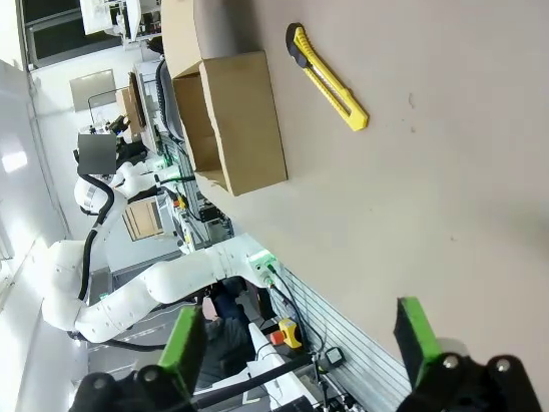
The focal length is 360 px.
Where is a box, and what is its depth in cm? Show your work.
Location: (224, 93)
Opposite edges: (217, 58), (242, 193)
Size in pixels = √((242 - 217)² + (193 - 58)²) = 137 px
Physical size ≈ 17.9 cm
Distance from the camera = focal length · physical size / size in pixels = 360 · 17.9 / 137 = 47.0 cm
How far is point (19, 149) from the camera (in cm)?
389.9
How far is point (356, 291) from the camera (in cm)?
42.7
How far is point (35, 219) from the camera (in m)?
3.942
